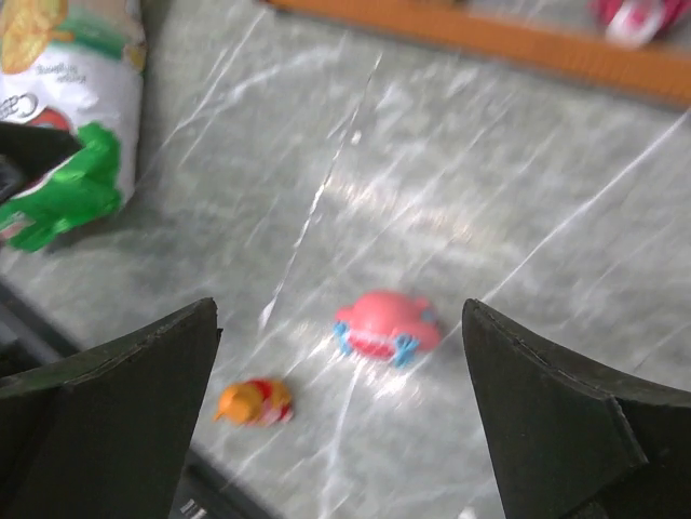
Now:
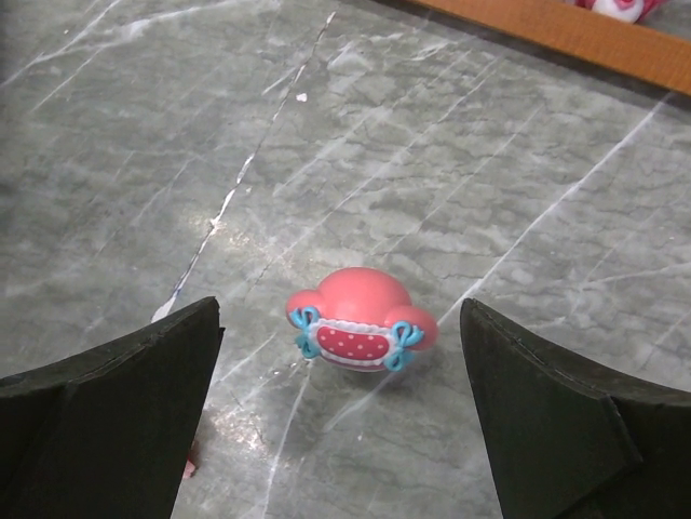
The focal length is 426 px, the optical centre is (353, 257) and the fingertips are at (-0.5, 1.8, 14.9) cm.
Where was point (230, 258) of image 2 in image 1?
[309, 272]
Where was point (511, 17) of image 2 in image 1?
[528, 46]
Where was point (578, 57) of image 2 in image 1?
[593, 77]
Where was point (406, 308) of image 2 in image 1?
[408, 323]
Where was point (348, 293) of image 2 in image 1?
[369, 311]
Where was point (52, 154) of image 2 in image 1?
[194, 196]
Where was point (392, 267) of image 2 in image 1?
[424, 279]
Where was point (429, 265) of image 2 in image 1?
[454, 275]
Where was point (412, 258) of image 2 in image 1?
[441, 271]
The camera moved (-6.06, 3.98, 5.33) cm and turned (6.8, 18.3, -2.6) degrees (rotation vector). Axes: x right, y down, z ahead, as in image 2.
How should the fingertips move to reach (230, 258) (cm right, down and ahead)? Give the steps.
Match in image 1: (309, 272)
Lens distortion: small
Corrected for the turn = (309, 272) rotated by (-6.8, -18.3, 2.6) degrees = (158, 322)
Parallax in x = 158 - 230 = -72 px
Pixels from centre = 158 - 353 = -195 px
Depth = (focal length × move right - pixels from centre × move ahead) / parallax = (426 × (-6.06) - (-195) × 5.33) / (-72) = (-2581.56 - (-1039.35)) / (-72) = -1542.21 / (-72) = 21.4 cm
Right of the camera = (x - centre x) × depth / focal length = (230 - 353) × 21.4 / 426 = -6.2 cm
Down from the camera = (y - centre y) × depth / focal length = (258 - 257) × 21.4 / 426 = 0.1 cm
From the fingertips = (right, down, depth) - fingertips = (-6.2, 0.1, 21.4) - (-0.5, 1.8, 14.9) = (-5.7, -1.7, 6.5) cm
Would closing now pinch that exact spot? no
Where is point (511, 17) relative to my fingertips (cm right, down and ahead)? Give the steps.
Match in image 1: (528, 46)
Lens distortion: small
Corrected for the turn = (528, 46) rotated by (-6.8, -18.3, 2.6) degrees = (386, 123)
Parallax in x = 386 - 511 = -125 px
Pixels from centre = 386 - 353 = 33 px
Depth = (focal length × move right - pixels from centre × move ahead) / parallax = (426 × (-6.06) - 33 × 5.33) / (-125) = (-2581.56 - 175.89) / (-125) = -2757.45 / (-125) = 22.1 cm
Right of the camera ≈ 8.3 cm
Down from the camera ≈ -12.6 cm
From the fingertips = (right, down, depth) - fingertips = (8.3, -12.6, 22.1) - (-0.5, 1.8, 14.9) = (8.8, -14.4, 7.2) cm
Would closing now pinch that exact spot? no
